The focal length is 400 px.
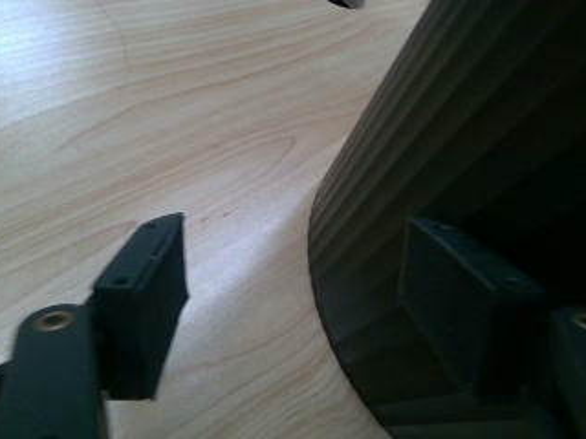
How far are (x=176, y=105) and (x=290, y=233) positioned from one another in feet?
0.290

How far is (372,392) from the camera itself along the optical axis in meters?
0.148

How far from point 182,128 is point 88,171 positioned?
5.0 cm

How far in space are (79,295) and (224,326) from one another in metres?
0.054

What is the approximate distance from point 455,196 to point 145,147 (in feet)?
0.458

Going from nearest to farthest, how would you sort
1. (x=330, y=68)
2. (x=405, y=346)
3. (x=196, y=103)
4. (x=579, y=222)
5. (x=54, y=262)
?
(x=579, y=222) < (x=405, y=346) < (x=54, y=262) < (x=196, y=103) < (x=330, y=68)

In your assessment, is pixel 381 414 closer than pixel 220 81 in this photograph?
Yes

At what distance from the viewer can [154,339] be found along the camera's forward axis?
0.250 feet

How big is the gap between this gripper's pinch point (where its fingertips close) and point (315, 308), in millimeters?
64

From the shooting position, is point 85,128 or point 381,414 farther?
point 85,128

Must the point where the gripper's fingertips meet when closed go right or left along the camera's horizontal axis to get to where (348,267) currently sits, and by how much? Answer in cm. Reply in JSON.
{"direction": "right", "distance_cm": 1.9}

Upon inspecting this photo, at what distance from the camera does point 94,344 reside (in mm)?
58

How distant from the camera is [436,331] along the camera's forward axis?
0.278 feet

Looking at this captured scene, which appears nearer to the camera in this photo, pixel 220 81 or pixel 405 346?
pixel 405 346

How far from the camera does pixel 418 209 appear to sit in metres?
0.099

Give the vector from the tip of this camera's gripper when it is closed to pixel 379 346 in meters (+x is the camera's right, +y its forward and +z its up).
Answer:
(0.027, 0.012, -0.032)

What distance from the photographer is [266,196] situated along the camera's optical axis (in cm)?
19.0

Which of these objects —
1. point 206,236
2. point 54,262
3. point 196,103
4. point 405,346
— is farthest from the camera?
point 196,103

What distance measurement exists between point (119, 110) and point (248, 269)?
0.325 ft

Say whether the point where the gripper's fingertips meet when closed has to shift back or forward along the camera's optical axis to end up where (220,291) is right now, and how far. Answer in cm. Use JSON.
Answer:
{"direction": "forward", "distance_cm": 4.3}

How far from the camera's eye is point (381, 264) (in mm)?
117

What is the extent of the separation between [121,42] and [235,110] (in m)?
0.072

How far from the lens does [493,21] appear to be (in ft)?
0.252

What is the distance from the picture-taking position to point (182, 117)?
0.195 m

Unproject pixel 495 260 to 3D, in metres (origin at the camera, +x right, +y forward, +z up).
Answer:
(0.037, 0.077, -0.008)

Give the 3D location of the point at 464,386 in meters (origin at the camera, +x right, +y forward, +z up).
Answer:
(0.032, 0.076, -0.031)

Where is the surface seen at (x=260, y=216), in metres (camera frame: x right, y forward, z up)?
(-0.015, 0.182, 0.001)
